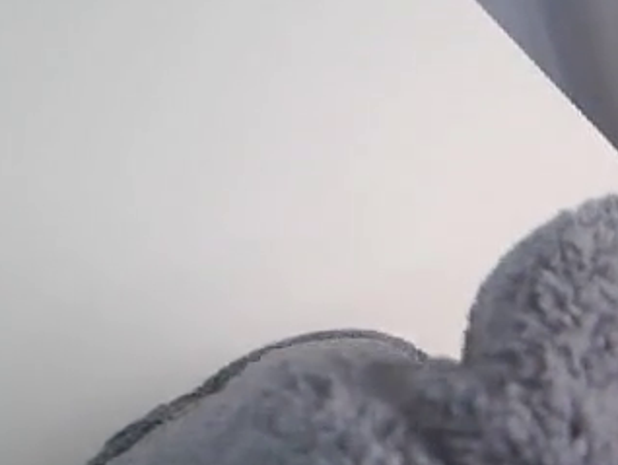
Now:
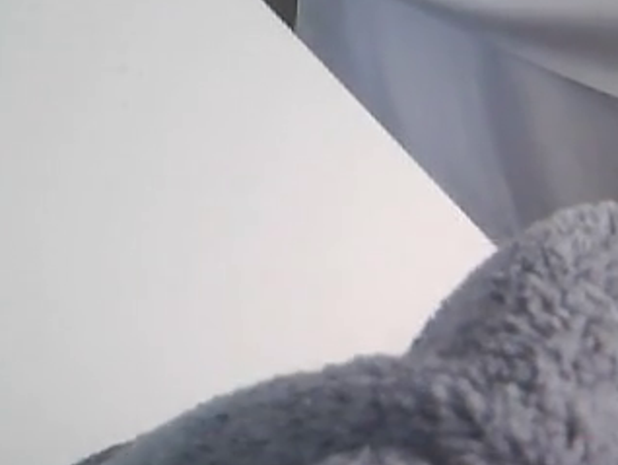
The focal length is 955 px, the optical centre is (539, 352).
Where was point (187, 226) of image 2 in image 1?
[191, 43]
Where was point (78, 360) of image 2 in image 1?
[60, 195]
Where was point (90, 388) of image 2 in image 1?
[75, 227]
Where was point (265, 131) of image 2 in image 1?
out of view
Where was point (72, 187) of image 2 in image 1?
out of view
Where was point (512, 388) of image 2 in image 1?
moved
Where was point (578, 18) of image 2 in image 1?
out of view
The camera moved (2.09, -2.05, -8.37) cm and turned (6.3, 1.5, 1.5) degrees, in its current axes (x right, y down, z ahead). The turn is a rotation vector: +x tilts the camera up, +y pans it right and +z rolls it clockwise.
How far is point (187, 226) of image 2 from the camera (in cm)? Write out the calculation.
Match in image 1: (191, 43)
Lens distortion: small
Corrected for the turn = (191, 43) rotated by (-6.3, -1.5, -1.5) degrees = (166, 162)
Shift in y = 162 − 226 = -64 px
Pixels from centre = 162 − 352 = -190 px
Depth = (focal length × move down − pixels from centre × move ahead) ÷ shift = (955 × (-2.05) − (-190) × (-8.37)) ÷ (-64) = (-1957.75 − 1590.3) ÷ (-64) = -3548.05 ÷ (-64) = 55.4 cm
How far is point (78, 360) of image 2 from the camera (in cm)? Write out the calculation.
Match in image 1: (60, 195)
Lens distortion: small
Corrected for the turn = (60, 195) rotated by (-6.3, -1.5, -1.5) degrees = (31, 313)
Shift in x = 31 − 78 = -47 px
Pixels from centre = 31 − 539 = -508 px
Depth = (focal length × move right − pixels from centre × move ahead) ÷ shift = (955 × 2.09 − (-508) × (-8.37)) ÷ (-47) = (1995.95 − 4251.96) ÷ (-47) = -2256.01 ÷ (-47) = 48.0 cm
